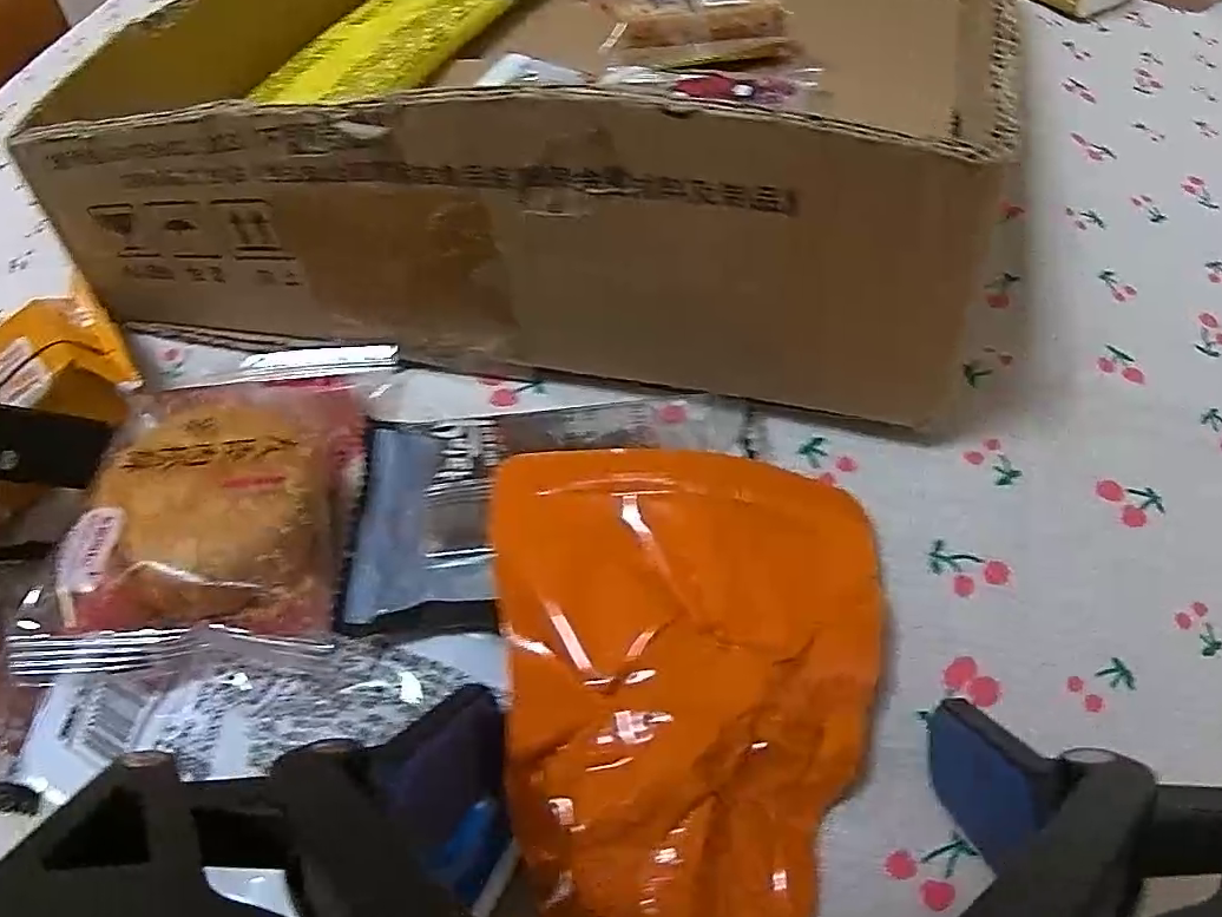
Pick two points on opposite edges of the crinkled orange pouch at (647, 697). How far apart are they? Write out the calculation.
Physical span: about 5.8 cm
Edge pixels: (507, 697), (878, 697)
Apparent span = 878 - 507 = 371 px
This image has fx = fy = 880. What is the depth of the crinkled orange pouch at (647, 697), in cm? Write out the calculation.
Distance = focal length * physical span / apparent span = 880 * 5.8 / 371 = 13.8 cm
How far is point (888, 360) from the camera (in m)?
0.178
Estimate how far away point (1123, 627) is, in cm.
17.0
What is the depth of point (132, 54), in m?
0.199
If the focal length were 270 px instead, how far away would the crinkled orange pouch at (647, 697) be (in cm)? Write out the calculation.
Distance = focal length * physical span / apparent span = 270 * 5.8 / 371 = 4.2 cm
